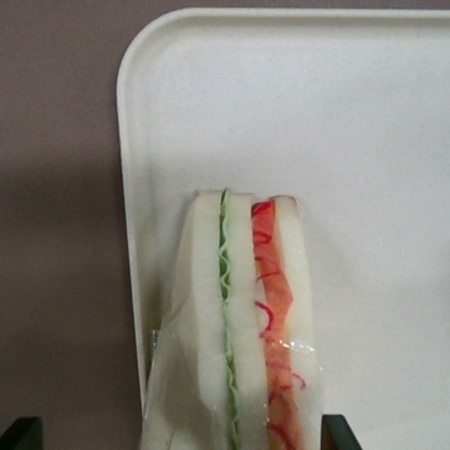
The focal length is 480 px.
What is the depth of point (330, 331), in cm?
24.4
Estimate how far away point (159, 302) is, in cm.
23.3
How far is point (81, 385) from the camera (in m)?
0.241
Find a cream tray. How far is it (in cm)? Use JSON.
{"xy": [409, 119], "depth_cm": 22.3}
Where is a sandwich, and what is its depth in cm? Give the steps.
Pixel: (246, 342)
Edge pixels: (152, 359), (316, 359)
Apparent span = 316 - 152 = 164 px
True span ~ 6.2 cm
Distance from the camera = focal length * true span / apparent span = 480 * 6.2 / 164 = 18.1 cm
